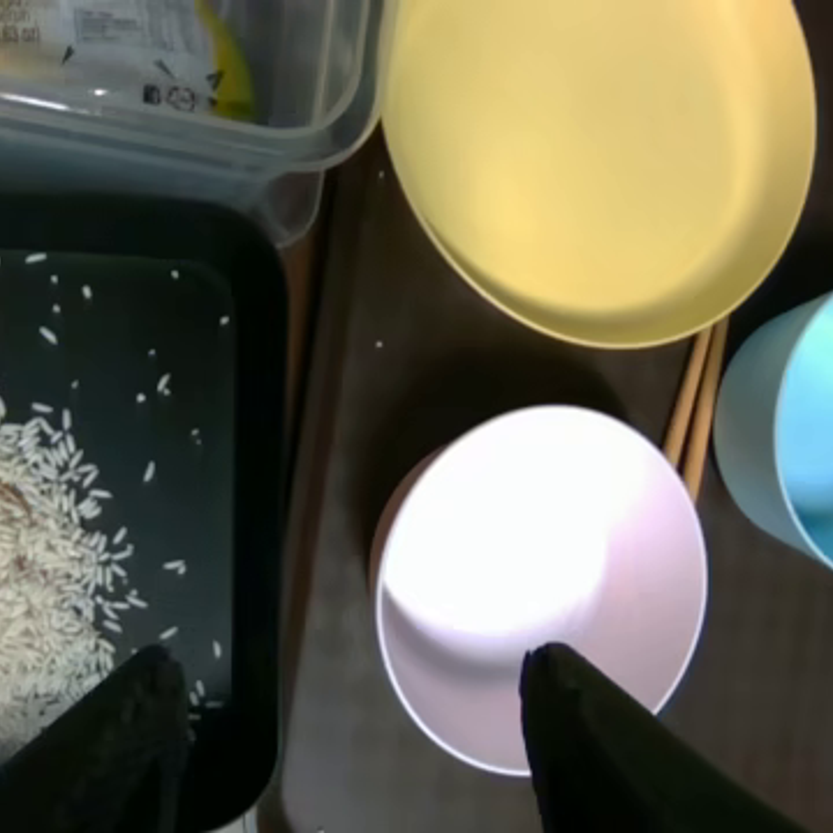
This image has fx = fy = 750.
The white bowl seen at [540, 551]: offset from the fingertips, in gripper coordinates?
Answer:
7.4 cm to the right, 10.1 cm down, 16.7 cm forward
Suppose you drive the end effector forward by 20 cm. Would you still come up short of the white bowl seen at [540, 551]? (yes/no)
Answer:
no
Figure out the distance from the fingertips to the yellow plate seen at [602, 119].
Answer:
around 27.0 cm
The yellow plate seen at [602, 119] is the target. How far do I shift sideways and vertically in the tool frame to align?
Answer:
10.0 cm to the right, 4.8 cm up
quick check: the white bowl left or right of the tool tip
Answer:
right
